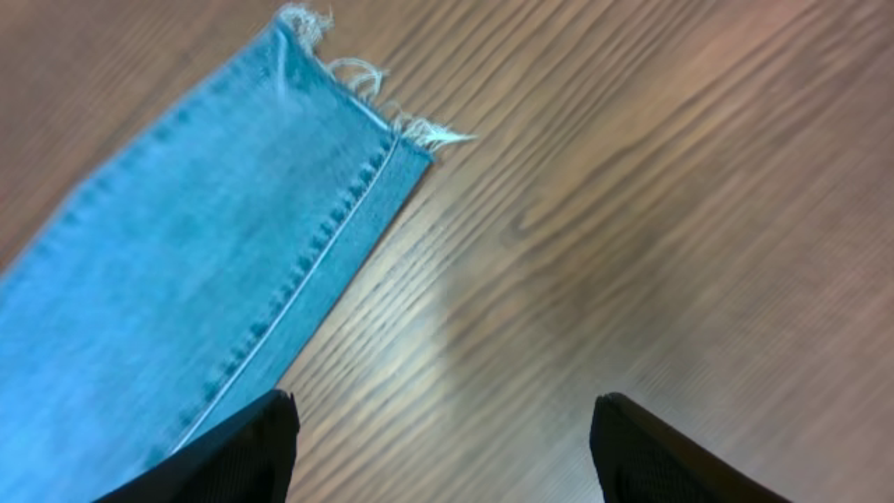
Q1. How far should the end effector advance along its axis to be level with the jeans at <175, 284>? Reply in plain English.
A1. Counting only the direction the gripper points, the jeans at <175, 284> is ahead of the jaw tips by 15.4cm.

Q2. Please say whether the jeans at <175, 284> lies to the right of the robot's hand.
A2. no

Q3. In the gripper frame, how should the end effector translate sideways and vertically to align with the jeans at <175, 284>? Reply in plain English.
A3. The sideways and vertical offset from the gripper's axis to the jeans at <175, 284> is 15.5cm left and 5.4cm down.

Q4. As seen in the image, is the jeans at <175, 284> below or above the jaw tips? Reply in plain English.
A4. In the image, the jeans at <175, 284> is above the jaw tips.

